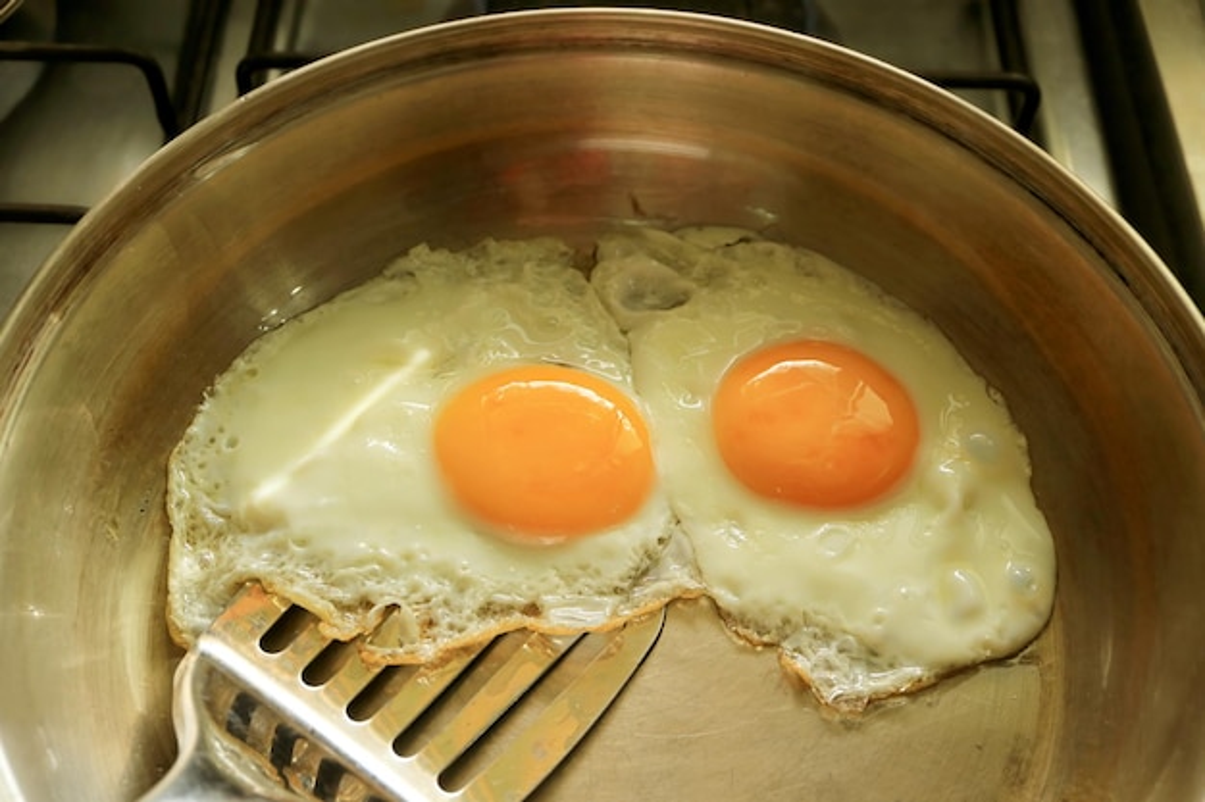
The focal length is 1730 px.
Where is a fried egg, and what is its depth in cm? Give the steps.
Position in the image: (430, 460)
Endpoints: (168, 506), (645, 426)
Size in pixels = √((645 - 168)² + (506 - 426)²) = 484 px
True size ≈ 9.3 cm
Depth = focal length · true size / size in pixels = 1730 · 9.3 / 484 = 33.2 cm
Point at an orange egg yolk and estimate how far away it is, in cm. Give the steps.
Position in the image: (545, 452)
Endpoints: (435, 435), (653, 470)
Size in pixels = √((653 - 435)² + (470 - 435)²) = 221 px
True size ≈ 4.2 cm
Depth = focal length · true size / size in pixels = 1730 · 4.2 / 221 = 32.9 cm
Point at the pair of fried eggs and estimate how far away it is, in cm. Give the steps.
Position in the image: (622, 460)
Endpoints: (183, 437), (1030, 491)
Size in pixels = √((1030 - 183)² + (491 - 437)²) = 849 px
True size ≈ 16.4 cm
Depth = focal length · true size / size in pixels = 1730 · 16.4 / 849 = 33.4 cm
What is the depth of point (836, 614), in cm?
32.6
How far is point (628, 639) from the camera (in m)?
0.328
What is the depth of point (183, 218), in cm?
34.2
